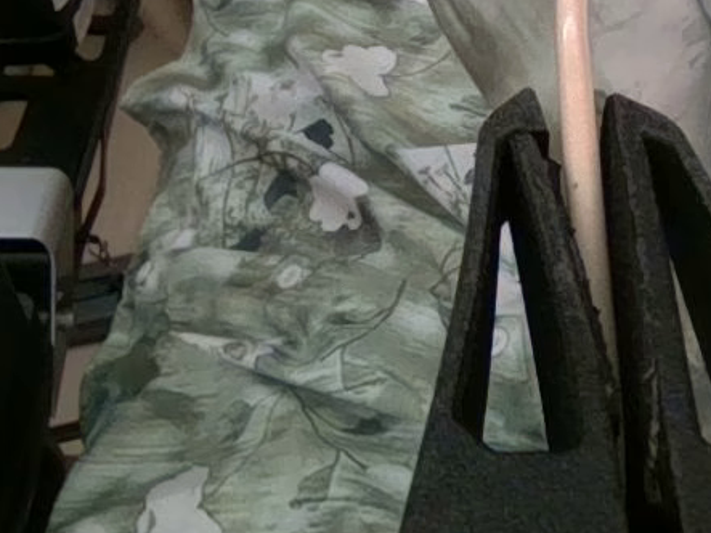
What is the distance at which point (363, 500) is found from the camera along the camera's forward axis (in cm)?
37.3

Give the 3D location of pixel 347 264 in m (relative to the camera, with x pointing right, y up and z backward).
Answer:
(-0.002, 0.001, -0.457)

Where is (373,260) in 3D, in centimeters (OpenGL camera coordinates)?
(0.9, 0.3, -45.3)

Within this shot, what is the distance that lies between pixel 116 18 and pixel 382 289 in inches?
15.53

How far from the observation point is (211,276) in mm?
495

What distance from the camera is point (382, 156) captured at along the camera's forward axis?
0.51 meters

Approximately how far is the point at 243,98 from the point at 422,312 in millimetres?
207

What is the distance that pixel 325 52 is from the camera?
0.58 metres

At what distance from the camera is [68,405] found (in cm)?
58.1

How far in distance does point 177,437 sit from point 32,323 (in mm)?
139

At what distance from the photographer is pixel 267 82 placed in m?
0.58

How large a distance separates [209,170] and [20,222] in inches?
4.55

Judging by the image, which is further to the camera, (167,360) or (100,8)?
(100,8)

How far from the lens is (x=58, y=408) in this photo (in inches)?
22.82

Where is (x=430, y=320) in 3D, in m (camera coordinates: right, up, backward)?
(0.032, -0.022, -0.429)

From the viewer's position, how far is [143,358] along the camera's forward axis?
0.48m

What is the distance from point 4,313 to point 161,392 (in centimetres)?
10.5

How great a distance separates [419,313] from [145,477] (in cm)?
13.1

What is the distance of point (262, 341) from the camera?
451mm
